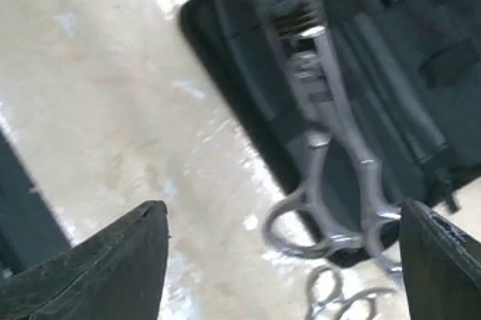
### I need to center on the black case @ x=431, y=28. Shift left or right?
right

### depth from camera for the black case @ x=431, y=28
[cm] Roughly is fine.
about 40 cm

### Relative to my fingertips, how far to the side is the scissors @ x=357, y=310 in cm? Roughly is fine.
5 cm right

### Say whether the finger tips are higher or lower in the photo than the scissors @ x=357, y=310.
higher

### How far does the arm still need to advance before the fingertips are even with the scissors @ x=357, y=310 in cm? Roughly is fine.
about 9 cm

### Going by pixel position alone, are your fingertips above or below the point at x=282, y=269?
above

